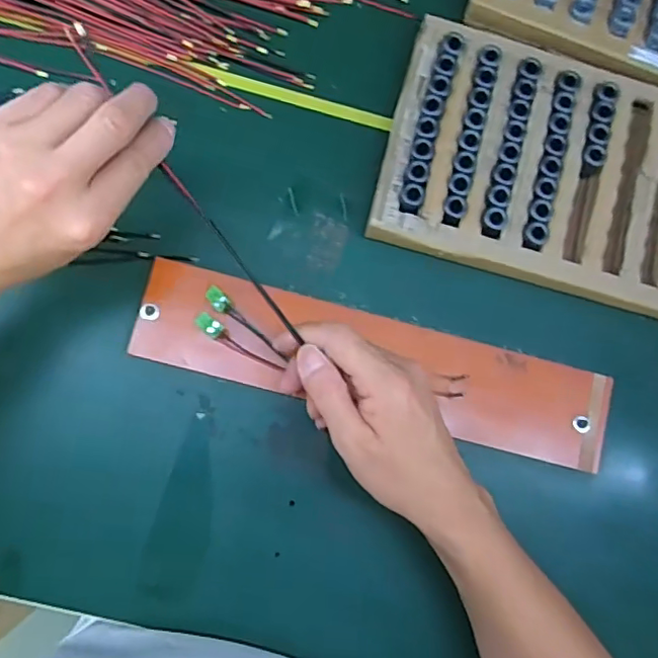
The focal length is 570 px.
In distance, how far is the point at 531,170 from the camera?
1.380ft

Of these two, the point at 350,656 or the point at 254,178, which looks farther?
the point at 254,178

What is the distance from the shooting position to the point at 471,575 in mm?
345

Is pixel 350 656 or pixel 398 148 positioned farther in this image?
pixel 398 148

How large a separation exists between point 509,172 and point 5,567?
44.1 cm

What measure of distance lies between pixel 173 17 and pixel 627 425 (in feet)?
1.541

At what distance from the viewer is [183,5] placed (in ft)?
1.431

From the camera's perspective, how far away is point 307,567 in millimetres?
397

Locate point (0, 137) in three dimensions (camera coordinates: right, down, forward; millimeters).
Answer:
(-163, -95, 284)

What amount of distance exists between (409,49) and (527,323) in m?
0.233

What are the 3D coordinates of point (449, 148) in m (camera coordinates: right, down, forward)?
(0.089, -0.132, 0.418)

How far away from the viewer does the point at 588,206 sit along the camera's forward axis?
1.431 feet

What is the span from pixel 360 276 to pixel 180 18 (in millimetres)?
240

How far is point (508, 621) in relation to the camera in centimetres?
33.8

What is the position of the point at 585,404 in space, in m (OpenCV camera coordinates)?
(0.190, 0.056, 0.424)

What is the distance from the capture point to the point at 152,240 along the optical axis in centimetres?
41.7

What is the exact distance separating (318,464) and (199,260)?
0.560 ft

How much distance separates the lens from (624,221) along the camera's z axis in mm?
440

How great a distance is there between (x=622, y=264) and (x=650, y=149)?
0.095m

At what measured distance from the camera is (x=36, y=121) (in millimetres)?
287
